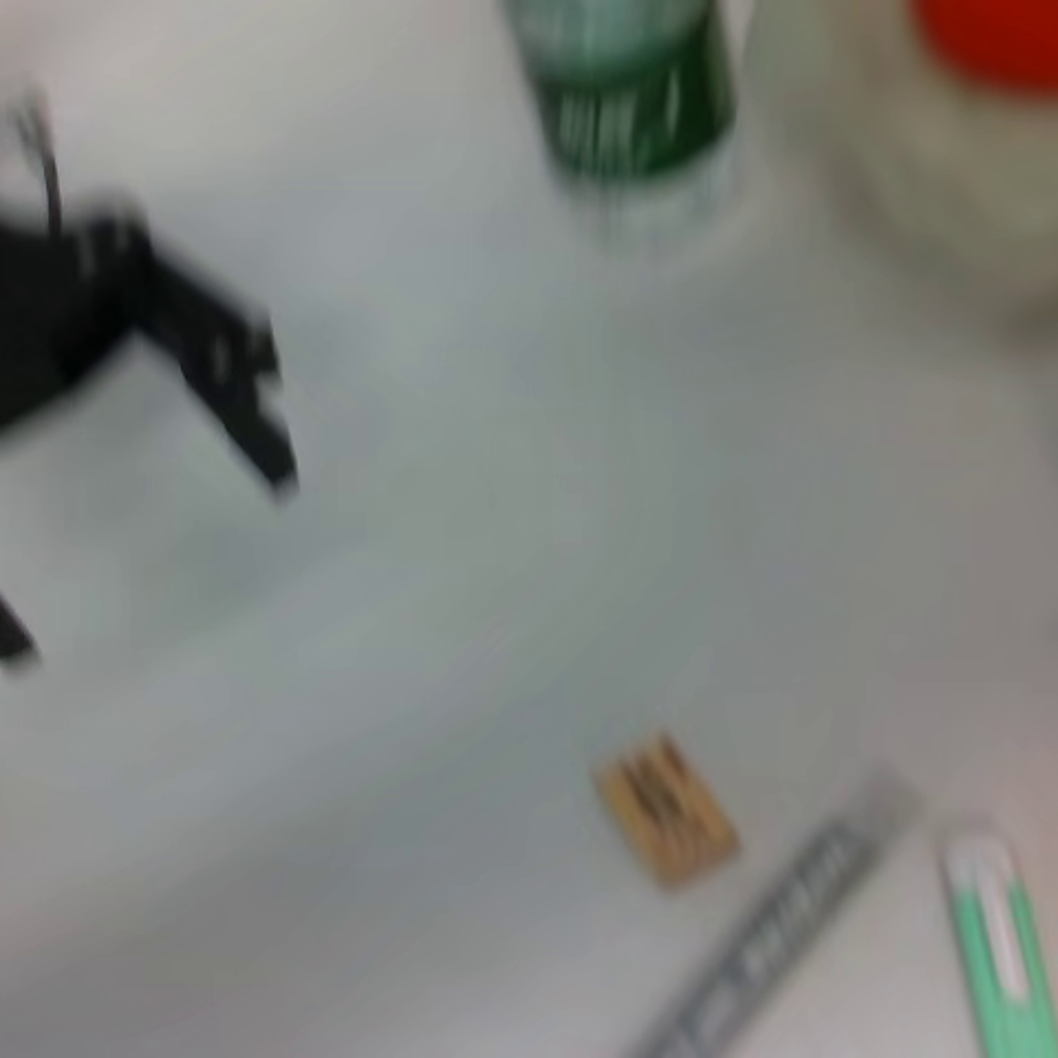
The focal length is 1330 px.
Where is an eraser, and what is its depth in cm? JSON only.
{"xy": [668, 812], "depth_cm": 32.4}
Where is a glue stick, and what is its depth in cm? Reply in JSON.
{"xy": [779, 937], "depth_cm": 30.4}
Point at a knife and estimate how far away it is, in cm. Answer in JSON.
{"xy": [1006, 959], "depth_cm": 28.9}
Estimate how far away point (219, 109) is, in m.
0.523
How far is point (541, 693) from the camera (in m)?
0.360
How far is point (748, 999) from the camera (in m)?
0.301
